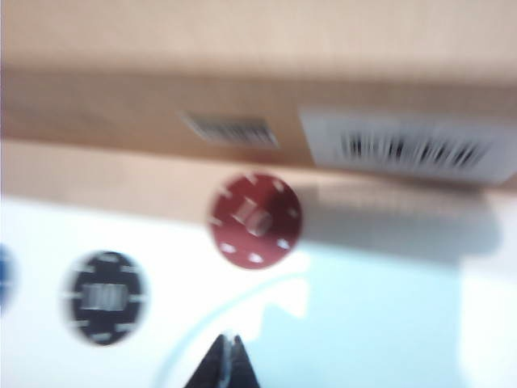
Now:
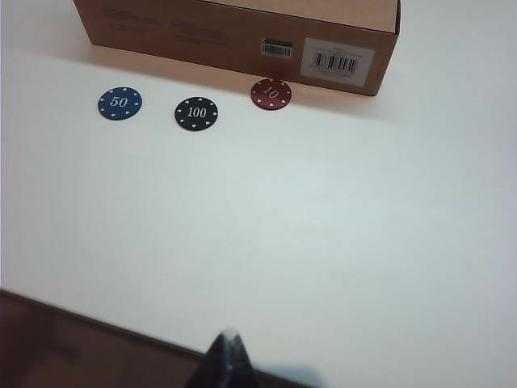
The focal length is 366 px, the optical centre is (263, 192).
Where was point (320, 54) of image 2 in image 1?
[357, 137]
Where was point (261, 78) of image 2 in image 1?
[229, 172]
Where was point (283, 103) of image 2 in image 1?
[284, 246]
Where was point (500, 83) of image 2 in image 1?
out of view
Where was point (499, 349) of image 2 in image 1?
out of view
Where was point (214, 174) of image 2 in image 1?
out of view
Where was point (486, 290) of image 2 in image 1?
out of view
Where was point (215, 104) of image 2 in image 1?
[134, 267]
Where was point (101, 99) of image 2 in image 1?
out of view
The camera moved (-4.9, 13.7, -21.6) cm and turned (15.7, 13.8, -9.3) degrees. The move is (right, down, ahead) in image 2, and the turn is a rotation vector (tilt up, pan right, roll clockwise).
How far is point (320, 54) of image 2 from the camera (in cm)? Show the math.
In image 1: (357, 137)
Lens distortion: small
With the camera's turn undone = (357, 137) rotated by (-15.7, -13.8, 9.3) degrees = (266, 247)
Disparity in y = 247 - 54 = 193 px
Pixels from centre = 247 - 192 = 55 px
Depth = (focal length * move down - pixels from centre * move ahead) / disparity = (366 * 13.7 - 55 * (-21.6)) / 193 = (5014.2 - (-1188)) / 193 = 6202.2 / 193 = 32.1 cm
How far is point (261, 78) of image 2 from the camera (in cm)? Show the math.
In image 1: (229, 172)
Lens distortion: small
With the camera's turn undone = (229, 172) rotated by (-15.7, -13.8, 9.3) degrees = (130, 262)
Disparity in y = 262 - 78 = 184 px
Pixels from centre = 262 - 192 = 70 px
Depth = (focal length * move down - pixels from centre * move ahead) / disparity = (366 * 13.7 - 70 * (-21.6)) / 184 = (5014.2 - (-1512)) / 184 = 6526.2 / 184 = 35.5 cm
